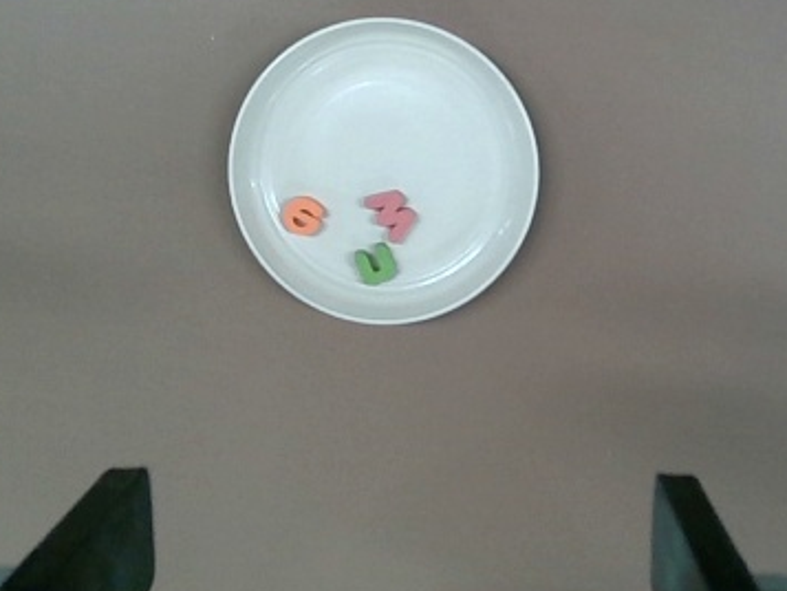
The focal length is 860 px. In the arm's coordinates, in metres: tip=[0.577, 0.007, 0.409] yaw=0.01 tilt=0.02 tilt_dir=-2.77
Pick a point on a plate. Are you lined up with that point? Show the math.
Plate: pixel (380, 102)
Spot straight below the gripper: (453, 197)
Error right in the picture ≈ -0.046 m
Error up in the picture ≈ 0.064 m
Picture right, in the arm's axes = (cos(yaw), sin(yaw)) = (cos(0.01), sin(0.01)) = (1.000, 0.010)
Picture up, in the arm's axes = (-sin(yaw), cos(yaw)) = (-0.010, 1.000)
Move = error right × picture right + error up × picture up = -0.046 × (1.000, 0.010) + 0.064 × (-0.010, 1.000) = (-0.047, 0.064) m
Target = tip + move = (0.577, 0.007) + (-0.047, 0.064) = (0.530, 0.071) m
Distance to move = √((-0.047)² + 0.064²) = 0.079 m
Lined up (within 0.02 m)? 0.079 ≥ 0.02, so no
